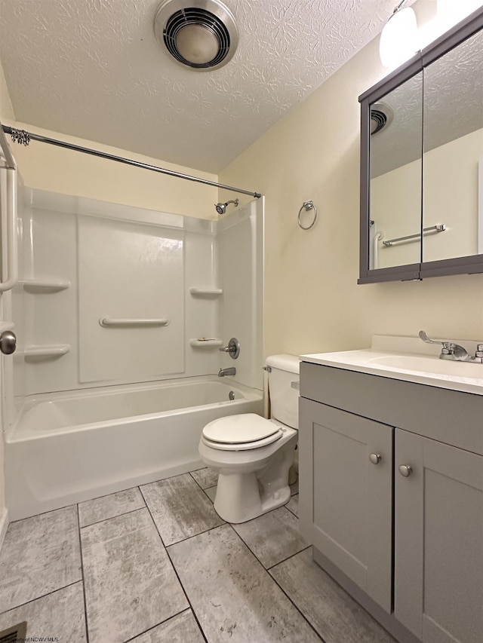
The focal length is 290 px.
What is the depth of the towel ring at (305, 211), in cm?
174.7
